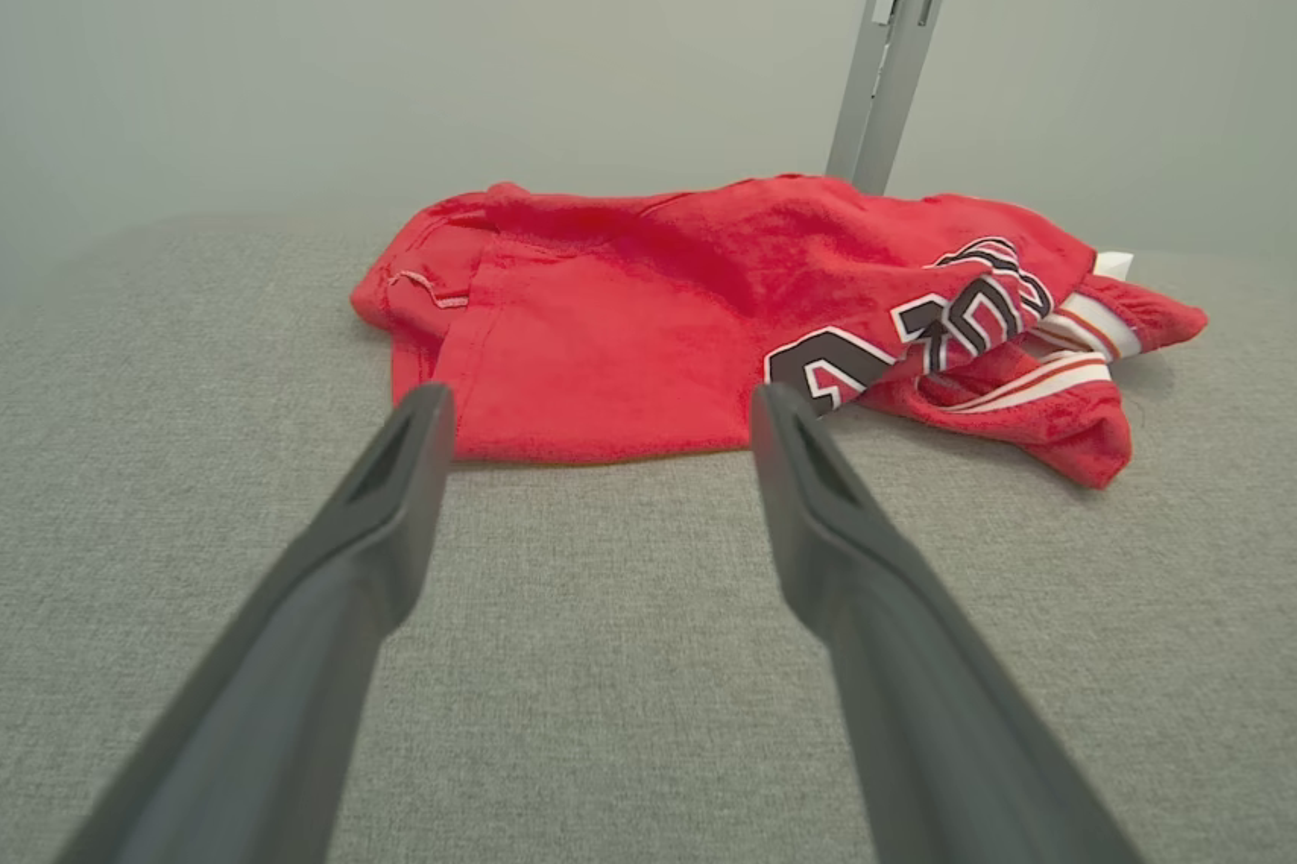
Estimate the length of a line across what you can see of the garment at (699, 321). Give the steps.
True size ≈ 38.1 cm
Edges: (354, 307), (1188, 341)
Apparent size = √((1188 − 354)² + (341 − 307)²) = 835 px
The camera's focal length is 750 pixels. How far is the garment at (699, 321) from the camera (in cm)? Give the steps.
Distance from the camera = focal length × true size ÷ apparent size = 750 × 38.1 ÷ 835 = 34.2 cm
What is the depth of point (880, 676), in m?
0.068
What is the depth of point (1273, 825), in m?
0.198
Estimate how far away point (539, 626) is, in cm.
23.1
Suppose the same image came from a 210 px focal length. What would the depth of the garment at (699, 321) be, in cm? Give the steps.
Distance from the camera = focal length × true size ÷ apparent size = 210 × 38.1 ÷ 835 = 9.6 cm
